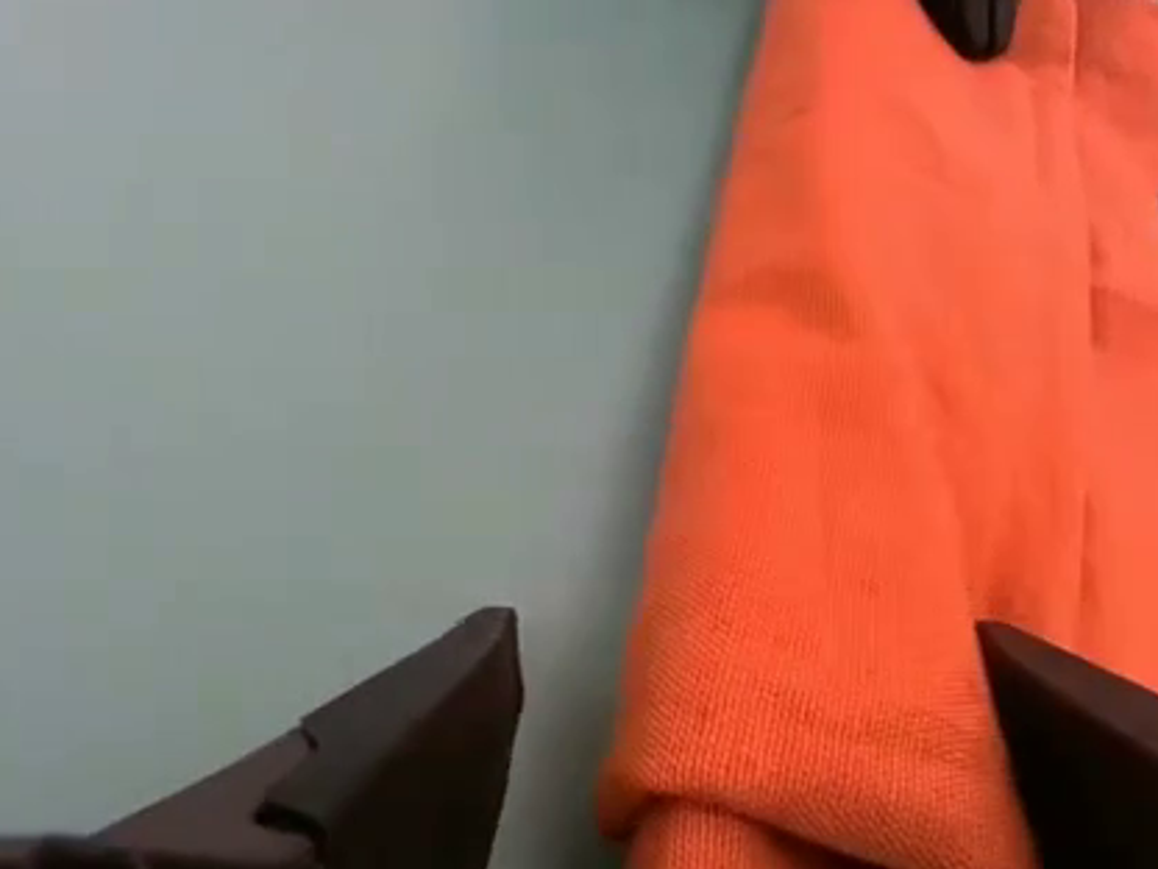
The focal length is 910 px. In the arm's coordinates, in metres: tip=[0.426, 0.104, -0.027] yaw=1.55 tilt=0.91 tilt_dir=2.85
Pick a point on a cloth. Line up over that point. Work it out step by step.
Cloth: pixel (906, 458)
Spot straight below the gripper: (742, 661)
Offset right in the image: about 0.017 m
Offset up in the image: about 0.022 m
Image right, in the arm's axes = (cos(yaw), sin(yaw)) = (cos(1.55), sin(1.55)) = (0.021, 1.000)
Image up, in the arm's axes = (-sin(yaw), cos(yaw)) = (-1.000, 0.021)
Move = offset right * image right + offset up * image up = 0.017 * (0.021, 1.000) + 0.022 * (-1.000, 0.021) = (-0.022, 0.017) m
New position = tip + move = (0.426, 0.104) + (-0.022, 0.017) = (0.404, 0.121) m
Length of the move = sqrt((-0.022)^2 + 0.017^2) = 0.028 m
Lined up before moving (within 0.02 m)? 0.028 >= 0.02, so no
